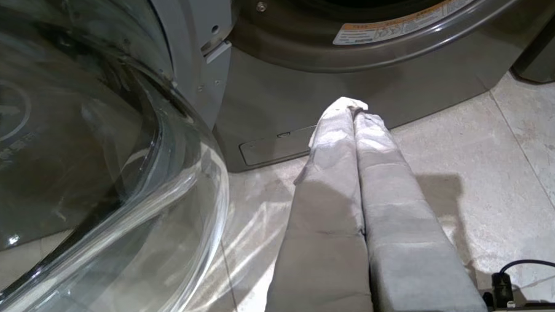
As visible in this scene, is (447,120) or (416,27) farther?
(447,120)

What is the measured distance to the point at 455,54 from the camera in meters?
0.661

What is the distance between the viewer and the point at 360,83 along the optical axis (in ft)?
2.138

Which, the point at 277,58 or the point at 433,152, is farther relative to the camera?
the point at 433,152

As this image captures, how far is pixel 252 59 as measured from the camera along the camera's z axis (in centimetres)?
52.1

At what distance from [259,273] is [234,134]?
0.935 feet

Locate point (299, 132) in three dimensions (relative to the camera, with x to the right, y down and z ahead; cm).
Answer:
(4.0, -4.5, 75.3)

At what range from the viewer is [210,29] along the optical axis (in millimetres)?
371

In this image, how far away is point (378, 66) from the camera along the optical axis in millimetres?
619

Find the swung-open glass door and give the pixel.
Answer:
[75,161]

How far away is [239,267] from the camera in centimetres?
80.3

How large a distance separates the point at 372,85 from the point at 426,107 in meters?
0.222

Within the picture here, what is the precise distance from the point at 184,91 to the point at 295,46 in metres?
0.218

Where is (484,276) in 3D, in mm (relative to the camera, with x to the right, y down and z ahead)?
(401, 235, 753)

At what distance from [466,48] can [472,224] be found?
14.24 inches

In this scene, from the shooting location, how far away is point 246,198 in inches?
33.49

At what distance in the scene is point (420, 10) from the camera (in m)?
0.575

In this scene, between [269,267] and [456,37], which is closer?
[456,37]
